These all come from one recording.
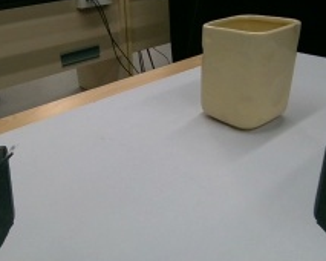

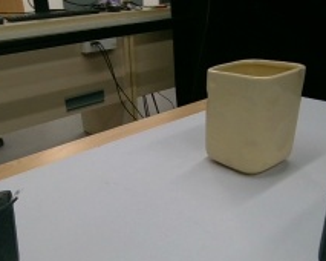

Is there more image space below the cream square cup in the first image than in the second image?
yes
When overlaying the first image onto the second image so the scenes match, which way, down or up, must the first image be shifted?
down
